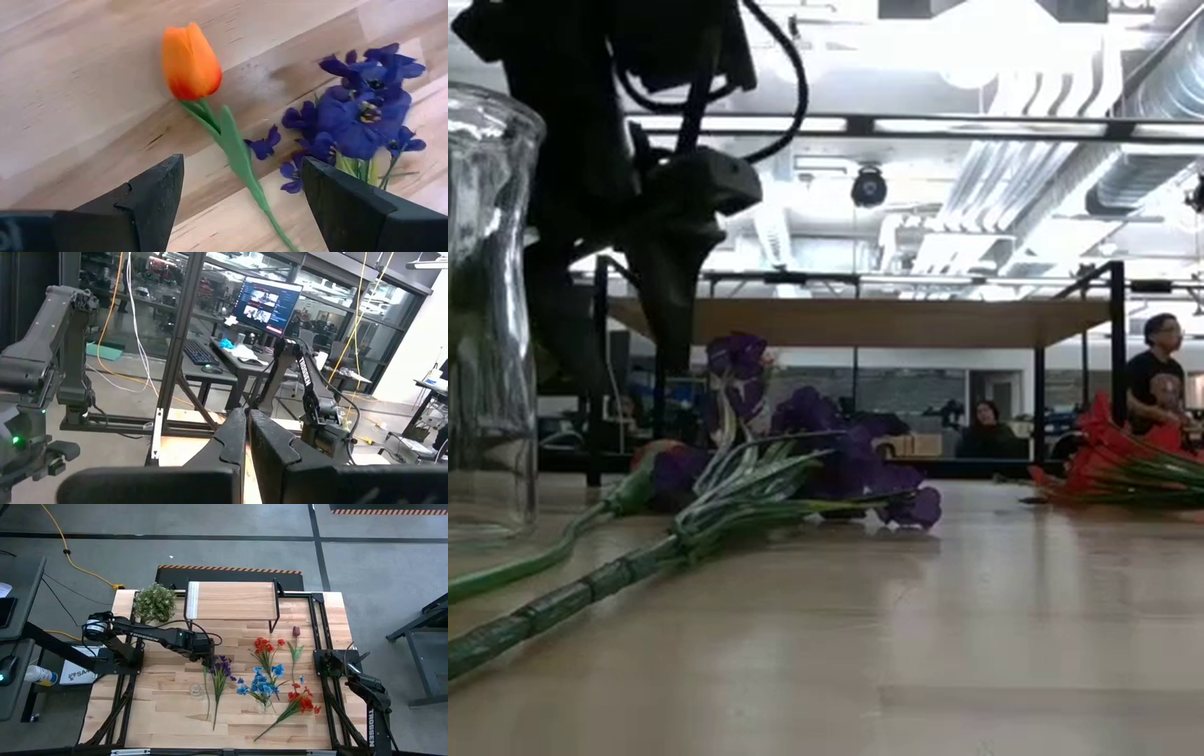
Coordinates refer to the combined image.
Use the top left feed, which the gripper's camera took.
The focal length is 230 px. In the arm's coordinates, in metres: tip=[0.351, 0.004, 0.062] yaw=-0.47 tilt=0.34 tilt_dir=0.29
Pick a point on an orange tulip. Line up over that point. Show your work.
Orange tulip: at (190, 62)
Spot straight below the gripper: (222, 147)
Error right in the picture ~ -0.023 m
Error up in the picture ~ 0.054 m
Picture right, in the arm's axes = (cos(yaw), sin(yaw)) = (cos(-0.47), sin(-0.47)) = (0.892, -0.453)
Picture up, in the arm's axes = (-sin(yaw), cos(yaw)) = (0.453, 0.892)
Move = error right * picture right + error up * picture up = -0.023 * (0.892, -0.453) + 0.054 * (0.453, 0.892) = (0.004, 0.059) m
New position = tip + move = (0.351, 0.004) + (0.004, 0.059) = (0.355, 0.063) m
Length of the move = sqrt(0.004**2 + 0.059**2) = 0.059 m
Lined up before the move (within 0.02 m)? 0.059 >= 0.02, so no
